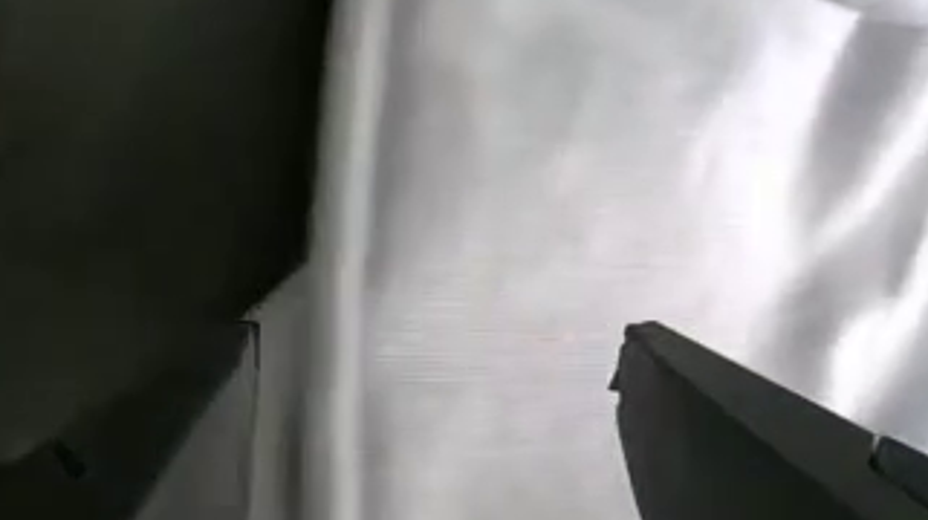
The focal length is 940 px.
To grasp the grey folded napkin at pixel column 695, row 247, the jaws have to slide right.
